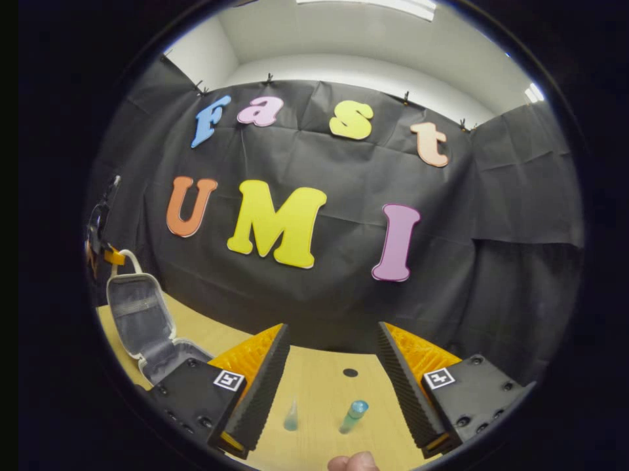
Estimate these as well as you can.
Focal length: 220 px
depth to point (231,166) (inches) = 31.9
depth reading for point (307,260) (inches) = 31.3
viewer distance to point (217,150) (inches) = 32.2
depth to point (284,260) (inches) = 31.2
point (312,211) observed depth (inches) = 31.8
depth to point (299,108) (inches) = 33.3
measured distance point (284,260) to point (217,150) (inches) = 24.5
